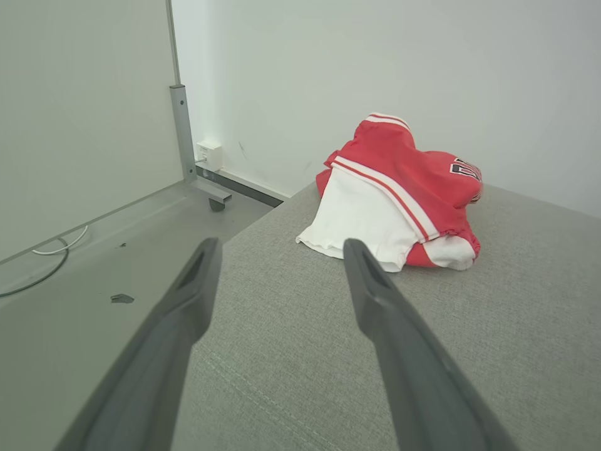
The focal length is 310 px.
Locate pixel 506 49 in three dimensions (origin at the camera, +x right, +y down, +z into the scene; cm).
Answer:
(37.3, -32.0, 57.8)

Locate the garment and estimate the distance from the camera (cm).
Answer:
(397,201), 32.8 cm

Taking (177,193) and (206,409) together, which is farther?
(177,193)

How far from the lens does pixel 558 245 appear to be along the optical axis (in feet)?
1.161

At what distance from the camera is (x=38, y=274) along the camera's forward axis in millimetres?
702

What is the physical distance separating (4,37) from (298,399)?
0.796 m

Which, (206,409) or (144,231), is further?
(144,231)

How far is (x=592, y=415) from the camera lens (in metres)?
0.210

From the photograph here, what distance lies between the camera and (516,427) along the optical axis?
206mm

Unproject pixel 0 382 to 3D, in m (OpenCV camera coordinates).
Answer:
(-0.552, 0.289, 0.469)

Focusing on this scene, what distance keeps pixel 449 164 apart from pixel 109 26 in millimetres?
774

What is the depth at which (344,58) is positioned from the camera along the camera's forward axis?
28.38 inches

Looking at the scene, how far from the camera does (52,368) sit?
1.641 feet

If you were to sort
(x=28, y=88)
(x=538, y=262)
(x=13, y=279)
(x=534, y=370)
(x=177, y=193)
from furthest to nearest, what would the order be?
1. (x=177, y=193)
2. (x=13, y=279)
3. (x=28, y=88)
4. (x=538, y=262)
5. (x=534, y=370)

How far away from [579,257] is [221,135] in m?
0.945

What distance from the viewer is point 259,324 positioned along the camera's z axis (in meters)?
0.268

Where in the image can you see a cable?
[27,287]

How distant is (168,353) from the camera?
0.064m

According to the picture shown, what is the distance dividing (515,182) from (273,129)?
23.92 inches
